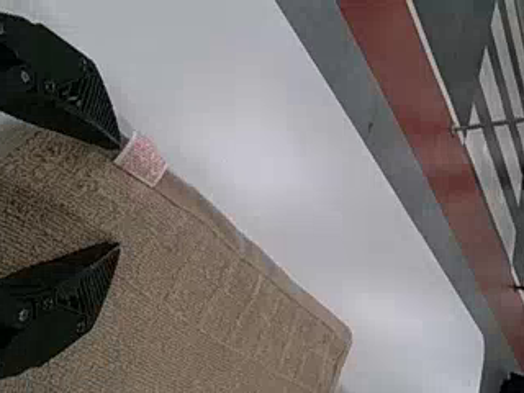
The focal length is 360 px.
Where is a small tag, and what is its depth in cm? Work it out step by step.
Location: (143, 158)
Opposite edges: (125, 146), (162, 173)
Apparent size = √((162 - 125)² + (173 - 146)²) = 46 px
Physical size ≈ 2.6 cm
Depth = focal length × physical size / apparent size = 360 × 2.6 / 46 = 20.3 cm
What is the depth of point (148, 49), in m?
0.218
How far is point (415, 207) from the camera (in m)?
2.562
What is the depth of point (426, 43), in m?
2.726
